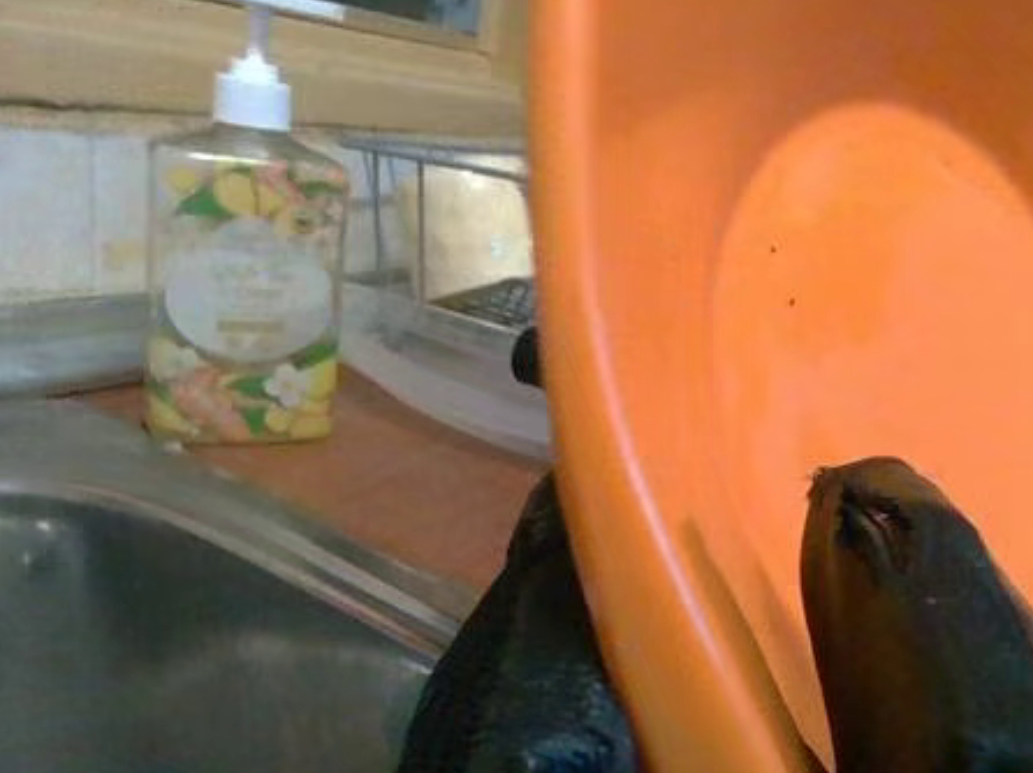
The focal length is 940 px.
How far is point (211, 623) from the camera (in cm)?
32.2
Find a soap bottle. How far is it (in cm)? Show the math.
Position in the image: (244, 269)
Endpoints: (242, 439), (250, 39)
Size in the image = √((250 − 242)² + (439 − 39)²) = 400 px
Actual size ≈ 16.2 cm
Distance from the camera = focal length × actual size / size in the image = 940 × 16.2 / 400 = 38.1 cm
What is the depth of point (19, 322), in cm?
40.6
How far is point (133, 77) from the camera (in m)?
0.44
